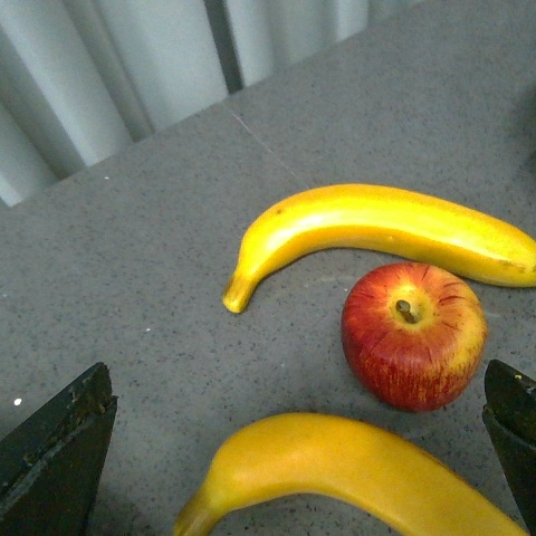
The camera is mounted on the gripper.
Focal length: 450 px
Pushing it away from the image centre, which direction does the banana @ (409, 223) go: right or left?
right
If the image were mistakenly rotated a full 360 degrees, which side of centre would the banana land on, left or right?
right
